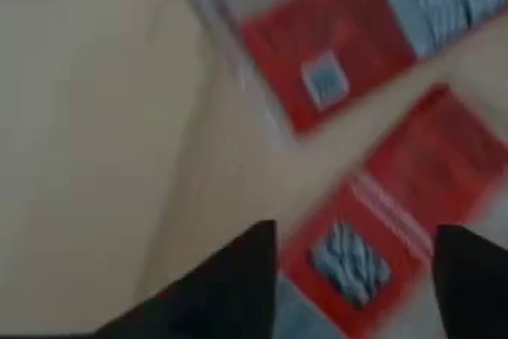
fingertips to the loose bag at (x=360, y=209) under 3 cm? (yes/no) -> No
